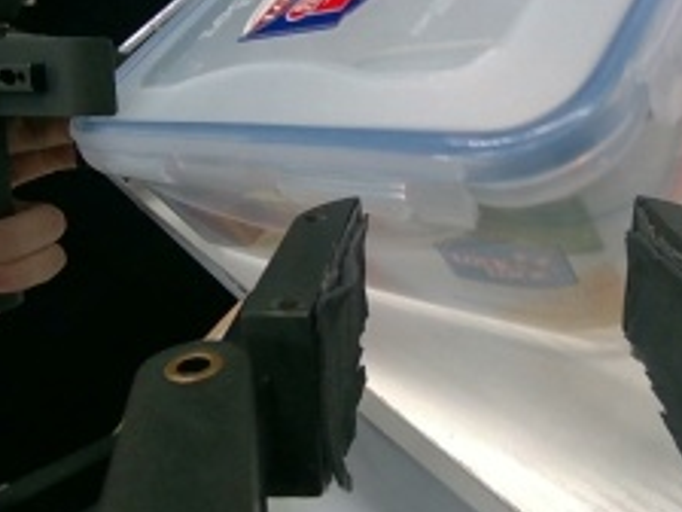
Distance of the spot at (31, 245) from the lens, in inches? 12.3 inches
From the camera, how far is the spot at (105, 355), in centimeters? 134.3 centimeters
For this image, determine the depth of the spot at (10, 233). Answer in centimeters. 30.7 centimeters
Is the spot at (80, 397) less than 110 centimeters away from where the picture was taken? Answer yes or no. No
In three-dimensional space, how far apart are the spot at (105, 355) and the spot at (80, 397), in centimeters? 9.3 centimeters
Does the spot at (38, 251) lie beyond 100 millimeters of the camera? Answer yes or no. Yes
